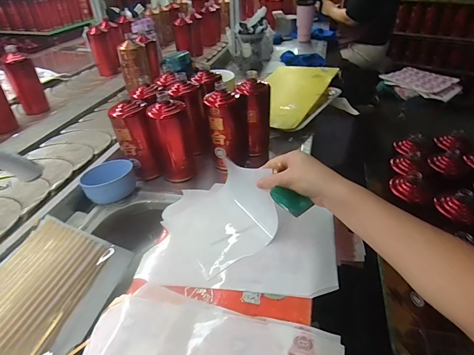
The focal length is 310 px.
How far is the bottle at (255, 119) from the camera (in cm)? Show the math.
Opposite edges: (252, 69), (252, 168)
True span ~ 24.1 cm
Span in the image = 168 - 69 = 99 px
Distance from the camera = focal length * true span / span in the image = 310 * 24.1 / 99 = 75.5 cm
